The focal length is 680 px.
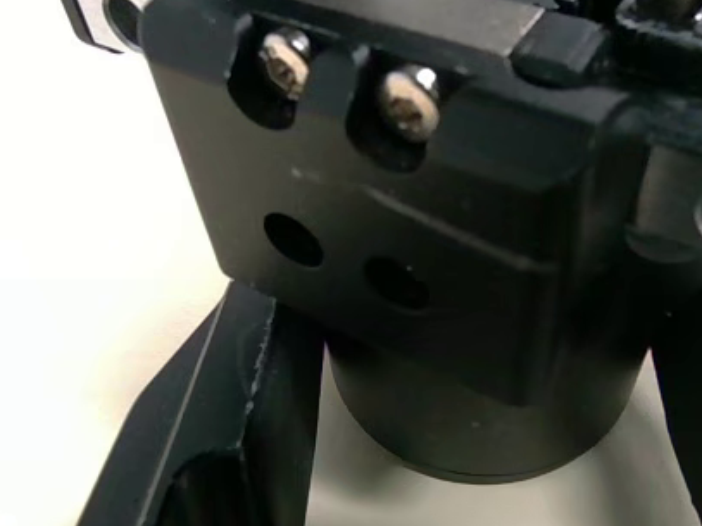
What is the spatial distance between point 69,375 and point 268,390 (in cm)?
5.1

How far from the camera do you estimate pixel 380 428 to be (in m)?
0.088

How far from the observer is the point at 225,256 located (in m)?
0.070

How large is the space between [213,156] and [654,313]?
4.5 centimetres

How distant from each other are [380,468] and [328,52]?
0.058 meters

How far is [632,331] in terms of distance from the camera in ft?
0.219

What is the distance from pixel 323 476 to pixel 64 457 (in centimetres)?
3.5

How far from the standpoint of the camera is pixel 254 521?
0.066 m

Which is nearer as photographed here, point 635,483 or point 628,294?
point 628,294

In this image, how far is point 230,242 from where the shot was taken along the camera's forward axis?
0.068 metres

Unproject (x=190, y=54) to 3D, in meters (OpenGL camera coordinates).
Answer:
(-0.013, 0.017, -0.056)

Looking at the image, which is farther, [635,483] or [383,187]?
[635,483]

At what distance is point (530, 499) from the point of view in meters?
0.088

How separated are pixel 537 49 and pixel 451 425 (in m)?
0.044

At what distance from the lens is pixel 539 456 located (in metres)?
0.082

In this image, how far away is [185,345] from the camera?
70mm

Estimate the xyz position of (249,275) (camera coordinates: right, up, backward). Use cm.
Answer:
(-1.0, -0.1, -7.0)

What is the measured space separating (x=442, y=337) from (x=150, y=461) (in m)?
0.027

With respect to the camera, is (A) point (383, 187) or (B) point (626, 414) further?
(B) point (626, 414)

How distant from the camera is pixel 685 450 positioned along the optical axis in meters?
0.074

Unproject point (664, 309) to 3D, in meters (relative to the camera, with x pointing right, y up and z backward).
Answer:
(0.032, -0.005, -0.066)
